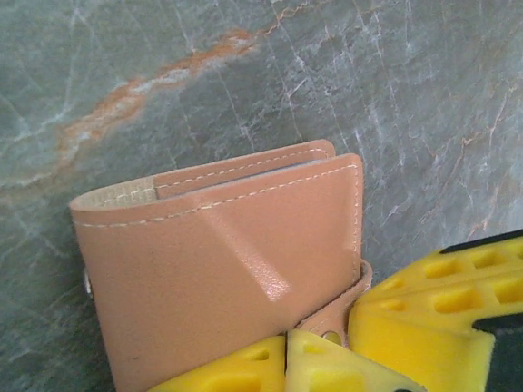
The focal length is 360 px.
(1) Estimate how far from the lens the card holder is.
Solution: ~71 mm
(2) Check whether the card holder measures more than 70 mm from side to side. Answer yes or no.
Solution: no
